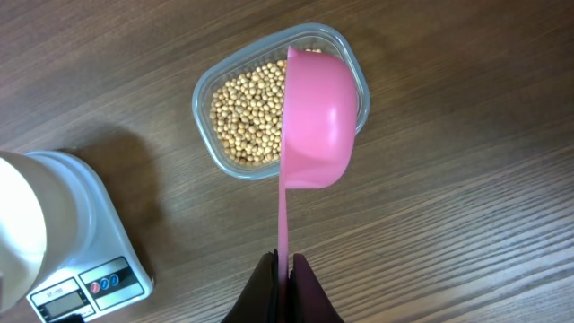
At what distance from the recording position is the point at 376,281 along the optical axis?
0.34 meters

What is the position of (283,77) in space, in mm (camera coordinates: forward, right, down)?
(296, 0, -85)

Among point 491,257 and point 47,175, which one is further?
point 491,257

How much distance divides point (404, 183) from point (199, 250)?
0.856 feet

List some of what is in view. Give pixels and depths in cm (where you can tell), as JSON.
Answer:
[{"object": "pink scoop", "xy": [315, 121]}, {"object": "scale", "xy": [90, 243], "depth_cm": 34.3}, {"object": "bowl", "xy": [18, 224], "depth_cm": 29.8}]

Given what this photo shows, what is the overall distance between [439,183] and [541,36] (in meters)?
0.19

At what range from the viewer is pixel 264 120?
0.934ft

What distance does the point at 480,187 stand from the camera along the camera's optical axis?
32.8cm

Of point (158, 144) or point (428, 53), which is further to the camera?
point (158, 144)

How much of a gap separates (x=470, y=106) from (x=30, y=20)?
21.39 inches

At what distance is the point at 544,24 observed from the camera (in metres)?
0.31

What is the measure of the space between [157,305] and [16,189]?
0.685 ft

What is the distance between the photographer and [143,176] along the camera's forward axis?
362 mm

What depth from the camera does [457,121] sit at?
0.33 meters

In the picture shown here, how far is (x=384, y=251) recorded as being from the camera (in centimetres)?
34.2

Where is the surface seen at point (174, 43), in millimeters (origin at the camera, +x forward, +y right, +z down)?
(349, -132, -142)

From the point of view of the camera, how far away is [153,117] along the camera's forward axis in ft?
1.17
